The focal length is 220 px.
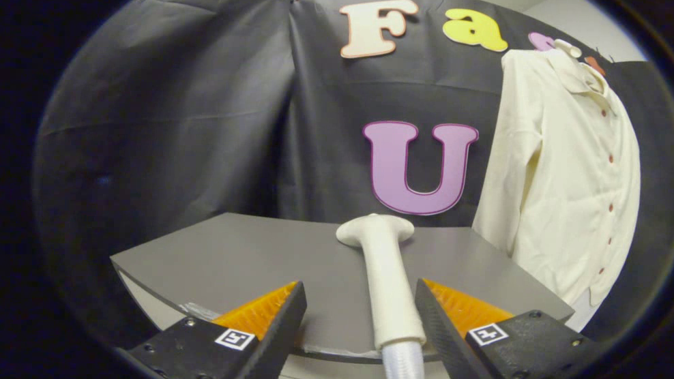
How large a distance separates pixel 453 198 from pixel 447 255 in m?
0.368

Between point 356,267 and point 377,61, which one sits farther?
point 377,61

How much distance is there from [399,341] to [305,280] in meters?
0.133

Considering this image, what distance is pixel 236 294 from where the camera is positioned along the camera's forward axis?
0.172 metres

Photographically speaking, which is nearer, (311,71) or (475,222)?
(475,222)

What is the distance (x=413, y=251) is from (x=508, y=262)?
0.130 metres

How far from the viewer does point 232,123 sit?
0.459 meters

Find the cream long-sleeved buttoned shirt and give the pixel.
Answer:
[564, 170]

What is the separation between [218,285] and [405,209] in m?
0.534

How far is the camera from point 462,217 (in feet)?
1.878

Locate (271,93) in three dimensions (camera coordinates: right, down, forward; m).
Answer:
(-0.177, -0.283, 0.512)

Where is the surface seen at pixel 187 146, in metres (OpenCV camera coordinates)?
(-0.324, -0.105, 0.395)

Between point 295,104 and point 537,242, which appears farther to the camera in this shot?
point 295,104

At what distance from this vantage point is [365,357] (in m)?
0.103

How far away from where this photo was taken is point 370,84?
557mm

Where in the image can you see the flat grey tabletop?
(250, 258)

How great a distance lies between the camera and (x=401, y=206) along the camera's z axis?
61.2 centimetres

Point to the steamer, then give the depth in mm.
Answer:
(389,278), 155 mm

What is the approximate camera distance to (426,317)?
0.104 metres

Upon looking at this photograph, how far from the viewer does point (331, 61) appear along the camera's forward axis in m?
0.567
